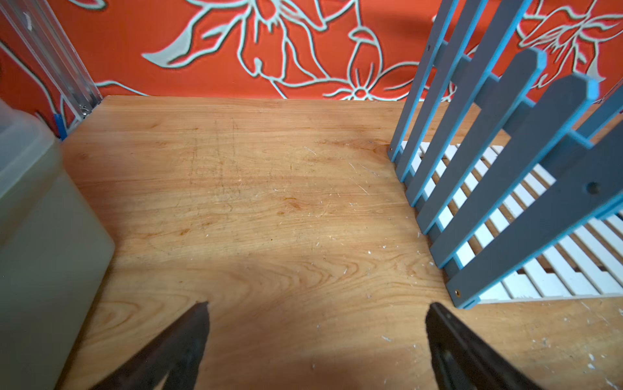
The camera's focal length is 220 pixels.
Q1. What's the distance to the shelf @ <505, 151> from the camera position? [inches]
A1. 5.6 in

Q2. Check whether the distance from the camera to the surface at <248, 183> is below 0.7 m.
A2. yes

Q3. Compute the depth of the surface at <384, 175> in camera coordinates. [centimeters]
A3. 30.2 cm

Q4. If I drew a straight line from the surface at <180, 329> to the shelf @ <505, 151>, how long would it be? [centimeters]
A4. 19.5 cm

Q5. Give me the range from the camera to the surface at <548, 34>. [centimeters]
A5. 44.5 cm

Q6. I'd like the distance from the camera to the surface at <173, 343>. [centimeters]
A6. 7.3 cm

